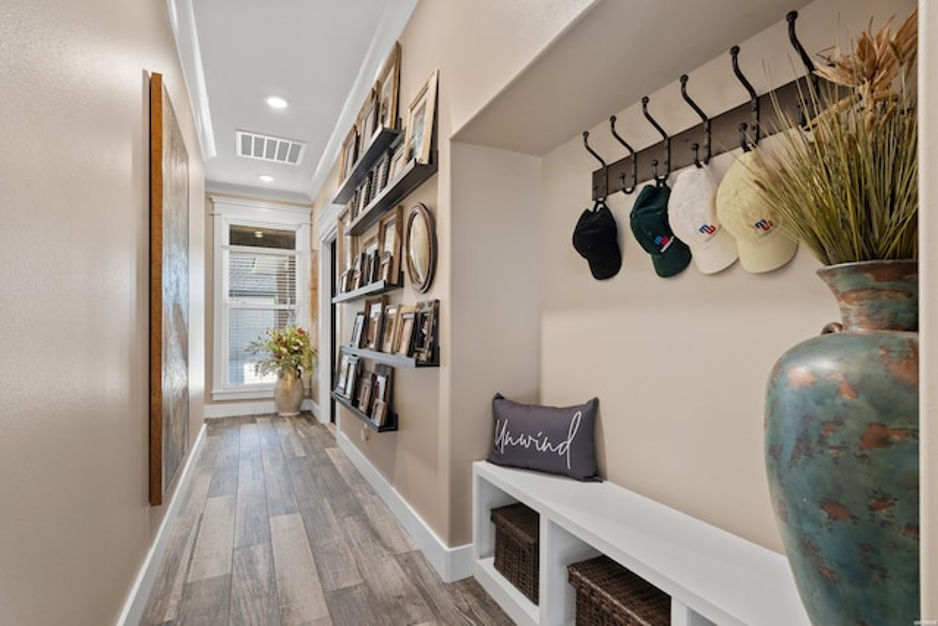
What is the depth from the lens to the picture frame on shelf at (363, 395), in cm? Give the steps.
Edge pixels: (371, 372), (363, 413)
Actual size parallel to the image plane ≈ 27.4 cm
Apparent size = √((371 - 363)² + (413 - 372)²) = 42 px
Focal length ≈ 470 px
Depth = focal length · actual size / apparent size = 470 · 27.4 / 42 = 306.6 cm
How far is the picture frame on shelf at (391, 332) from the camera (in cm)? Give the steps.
Edge pixels: (395, 305), (388, 353)
Actual size parallel to the image plane ≈ 27.8 cm
Apparent size = √((395 - 388)² + (353 - 305)²) = 49 px
Depth = focal length · actual size / apparent size = 470 · 27.8 / 49 = 266.7 cm
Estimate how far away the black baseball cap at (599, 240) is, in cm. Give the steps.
Edge pixels: (599, 200), (599, 280)
Actual size parallel to the image plane ≈ 28.6 cm
Apparent size = 280 - 200 = 80 px
Depth = focal length · actual size / apparent size = 470 · 28.6 / 80 = 168.0 cm
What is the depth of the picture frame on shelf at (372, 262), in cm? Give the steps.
Edge pixels: (371, 235), (370, 283)
Actual size parallel to the image plane ≈ 31.5 cm
Apparent size = √((371 - 370)² + (283 - 235)²) = 48 px
Depth = focal length · actual size / apparent size = 470 · 31.5 / 48 = 308.4 cm
